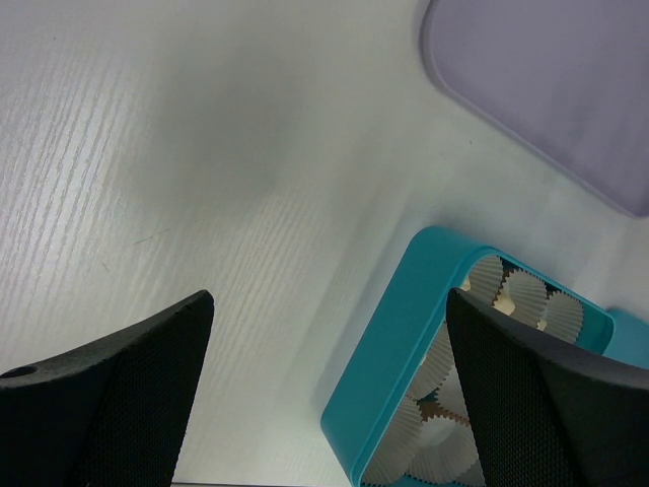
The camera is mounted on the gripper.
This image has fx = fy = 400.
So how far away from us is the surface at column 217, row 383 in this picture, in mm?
Estimated at 256 millimetres.
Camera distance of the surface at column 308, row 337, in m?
Approximately 0.273 metres.
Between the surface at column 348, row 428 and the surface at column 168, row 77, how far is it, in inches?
roughly 9.4 inches
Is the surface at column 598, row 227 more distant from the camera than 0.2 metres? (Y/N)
Y.
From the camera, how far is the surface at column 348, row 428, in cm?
About 26.7 centimetres from the camera.
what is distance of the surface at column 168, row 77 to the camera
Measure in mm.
The camera is 198 millimetres from the surface at column 168, row 77.
